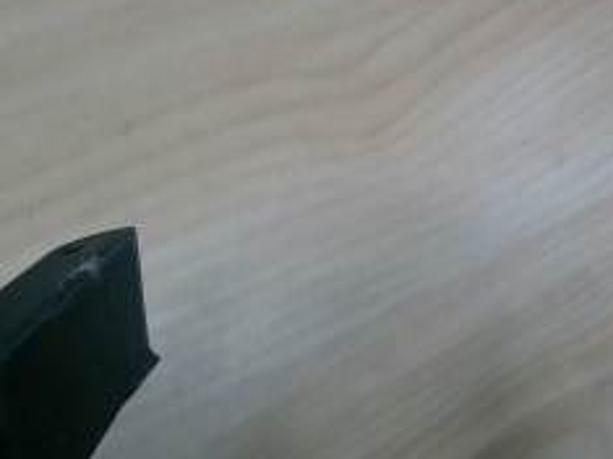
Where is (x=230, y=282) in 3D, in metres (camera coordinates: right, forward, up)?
(-0.019, 0.144, -0.014)

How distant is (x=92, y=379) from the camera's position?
7.9 centimetres

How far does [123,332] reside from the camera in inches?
3.44

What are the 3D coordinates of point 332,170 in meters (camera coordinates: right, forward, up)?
(0.007, 0.157, 0.016)

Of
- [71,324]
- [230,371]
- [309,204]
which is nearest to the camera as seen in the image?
[71,324]

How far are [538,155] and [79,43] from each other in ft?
0.496

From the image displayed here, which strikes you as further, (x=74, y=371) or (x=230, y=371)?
(x=230, y=371)

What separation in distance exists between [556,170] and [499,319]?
0.047 meters

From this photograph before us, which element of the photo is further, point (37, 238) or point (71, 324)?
point (37, 238)

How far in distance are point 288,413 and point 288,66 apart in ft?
0.346

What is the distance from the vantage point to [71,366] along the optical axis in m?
0.075

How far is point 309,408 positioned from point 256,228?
49 millimetres

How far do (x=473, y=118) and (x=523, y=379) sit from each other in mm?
75

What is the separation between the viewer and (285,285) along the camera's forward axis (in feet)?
0.465

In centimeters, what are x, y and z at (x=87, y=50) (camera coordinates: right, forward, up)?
(-7.2, 19.2, 5.9)

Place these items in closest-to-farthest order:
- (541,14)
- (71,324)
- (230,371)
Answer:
1. (71,324)
2. (230,371)
3. (541,14)

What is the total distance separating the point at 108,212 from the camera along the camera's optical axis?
0.520 feet

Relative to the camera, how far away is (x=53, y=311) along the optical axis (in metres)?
0.072

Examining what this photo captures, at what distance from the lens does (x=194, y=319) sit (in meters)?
0.140

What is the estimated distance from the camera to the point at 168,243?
0.152 metres

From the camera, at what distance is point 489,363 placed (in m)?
0.127

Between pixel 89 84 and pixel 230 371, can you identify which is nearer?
pixel 230 371
